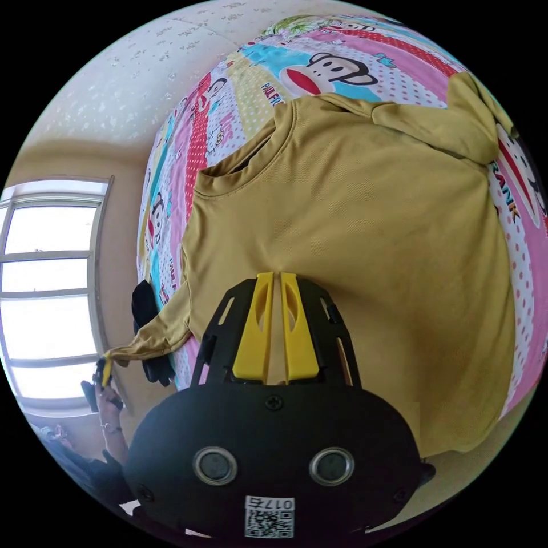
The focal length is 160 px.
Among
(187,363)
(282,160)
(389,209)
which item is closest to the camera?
(389,209)

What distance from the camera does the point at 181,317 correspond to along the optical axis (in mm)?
321

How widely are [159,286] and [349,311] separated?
556mm

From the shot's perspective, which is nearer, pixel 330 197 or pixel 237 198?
pixel 330 197

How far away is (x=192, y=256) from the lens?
0.26m

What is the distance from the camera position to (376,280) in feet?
0.41

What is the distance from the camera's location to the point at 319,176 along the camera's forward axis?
145 mm

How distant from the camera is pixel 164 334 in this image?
366 millimetres

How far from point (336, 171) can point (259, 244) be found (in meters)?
0.12

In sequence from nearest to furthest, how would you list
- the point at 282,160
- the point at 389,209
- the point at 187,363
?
the point at 389,209, the point at 282,160, the point at 187,363

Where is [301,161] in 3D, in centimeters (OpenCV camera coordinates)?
(3.1, -13.7, 15.2)

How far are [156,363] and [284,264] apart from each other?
556 millimetres

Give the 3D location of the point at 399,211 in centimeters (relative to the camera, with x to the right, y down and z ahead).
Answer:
(11.0, -6.0, 10.7)

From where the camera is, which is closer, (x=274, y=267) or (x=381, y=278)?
(x=381, y=278)

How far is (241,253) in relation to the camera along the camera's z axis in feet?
0.68

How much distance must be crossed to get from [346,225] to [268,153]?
0.466ft

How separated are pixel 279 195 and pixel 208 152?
0.28m

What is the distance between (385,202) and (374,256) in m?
0.05

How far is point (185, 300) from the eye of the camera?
30.4 centimetres

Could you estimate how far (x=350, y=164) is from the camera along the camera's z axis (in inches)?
4.93

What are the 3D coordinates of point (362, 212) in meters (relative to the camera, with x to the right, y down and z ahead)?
(0.081, -0.063, 0.127)

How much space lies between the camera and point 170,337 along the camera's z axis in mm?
361
